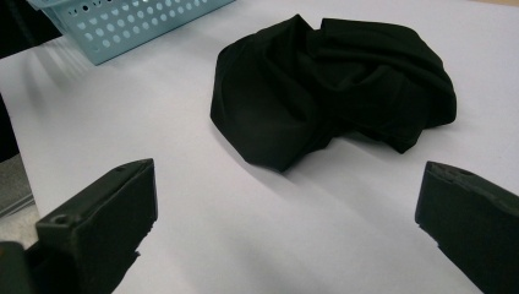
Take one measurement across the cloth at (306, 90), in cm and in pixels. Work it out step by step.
True size ≈ 17.6 cm
Edge pixels: (212, 106), (443, 68)
Size in pixels = √((443 - 212)² + (106 - 68)²) = 234 px
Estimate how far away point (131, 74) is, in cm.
34.1
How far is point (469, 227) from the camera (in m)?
0.067
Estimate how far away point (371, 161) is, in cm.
19.3
